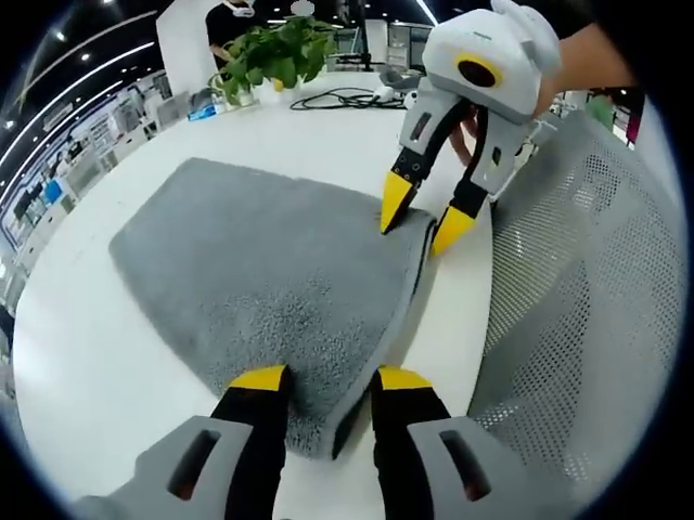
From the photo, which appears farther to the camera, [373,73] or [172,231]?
[373,73]

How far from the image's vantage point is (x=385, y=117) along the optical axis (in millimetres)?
407

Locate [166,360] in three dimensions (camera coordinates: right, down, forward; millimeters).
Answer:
(-131, 72, 126)

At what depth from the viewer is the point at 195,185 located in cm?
24.3

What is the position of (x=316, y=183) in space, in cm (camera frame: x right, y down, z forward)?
(-2.4, -8.3, 22.7)

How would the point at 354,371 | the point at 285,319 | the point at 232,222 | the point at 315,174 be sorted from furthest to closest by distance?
the point at 315,174 > the point at 232,222 > the point at 285,319 > the point at 354,371

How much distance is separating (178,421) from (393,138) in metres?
0.435

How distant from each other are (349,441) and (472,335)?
0.104 meters

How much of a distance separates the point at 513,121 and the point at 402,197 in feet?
0.357

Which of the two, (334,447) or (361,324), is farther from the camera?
(361,324)

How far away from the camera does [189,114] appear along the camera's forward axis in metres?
0.633

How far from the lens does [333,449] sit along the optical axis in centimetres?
9.5

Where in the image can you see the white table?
[76,347]

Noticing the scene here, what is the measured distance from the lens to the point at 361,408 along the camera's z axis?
0.110m

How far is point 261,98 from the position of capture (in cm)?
57.5

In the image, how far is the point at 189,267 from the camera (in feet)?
0.552

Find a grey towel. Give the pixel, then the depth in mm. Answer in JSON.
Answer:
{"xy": [260, 271], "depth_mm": 163}

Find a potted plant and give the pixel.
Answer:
[277, 54]

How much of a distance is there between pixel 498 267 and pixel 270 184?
238 mm

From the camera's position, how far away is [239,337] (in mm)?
132
